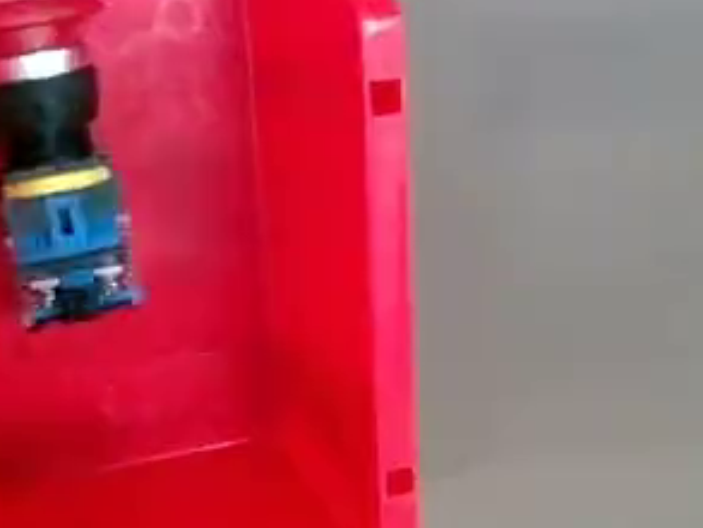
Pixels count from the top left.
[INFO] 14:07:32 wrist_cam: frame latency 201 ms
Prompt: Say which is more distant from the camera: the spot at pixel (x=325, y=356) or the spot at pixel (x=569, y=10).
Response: the spot at pixel (x=569, y=10)

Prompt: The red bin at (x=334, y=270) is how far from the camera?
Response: 217 millimetres

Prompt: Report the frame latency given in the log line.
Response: 201 ms

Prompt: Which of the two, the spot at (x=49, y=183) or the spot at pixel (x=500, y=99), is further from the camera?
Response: the spot at pixel (x=500, y=99)

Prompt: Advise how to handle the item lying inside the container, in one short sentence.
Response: Grip it gently around the black middle section and avoid the exposed metal terminals.

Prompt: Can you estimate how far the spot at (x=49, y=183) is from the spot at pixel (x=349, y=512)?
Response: 109 millimetres

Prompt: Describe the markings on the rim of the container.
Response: Small dark red squares

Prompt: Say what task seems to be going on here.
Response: Picking a part from a bin

